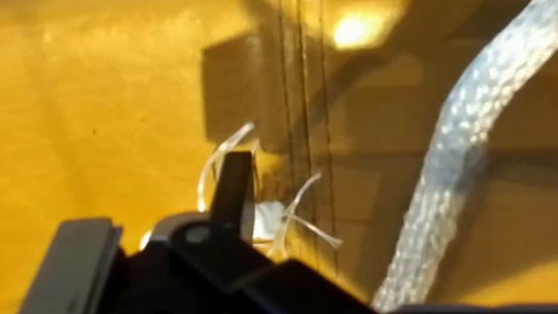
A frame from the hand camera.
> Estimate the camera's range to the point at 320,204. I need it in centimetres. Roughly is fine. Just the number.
20
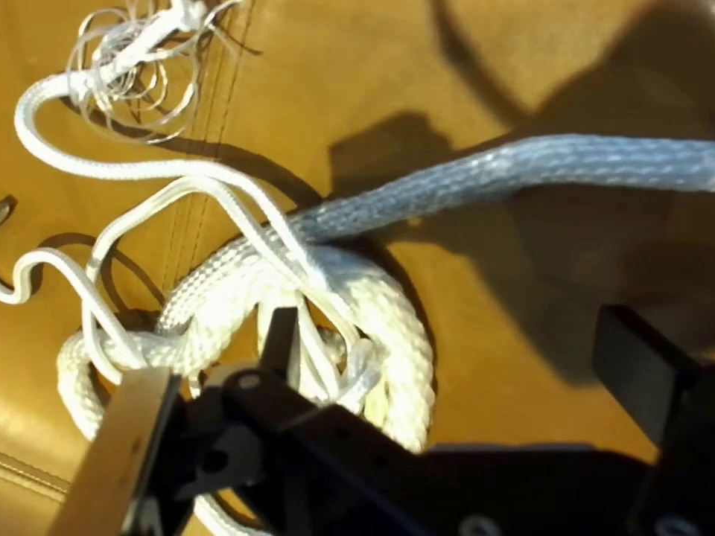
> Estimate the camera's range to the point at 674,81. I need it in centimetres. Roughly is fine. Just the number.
16
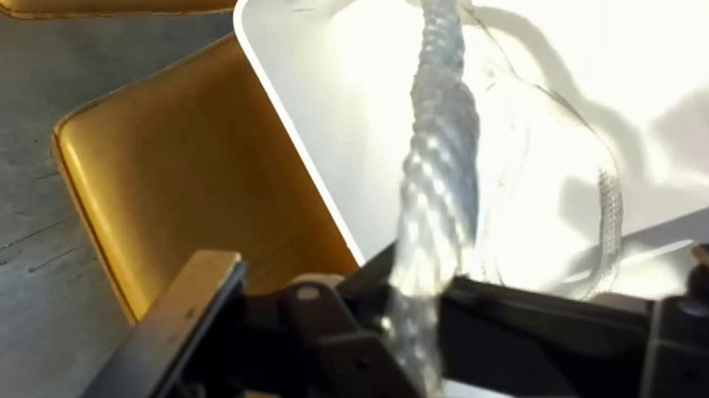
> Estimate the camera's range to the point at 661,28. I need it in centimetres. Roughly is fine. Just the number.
52
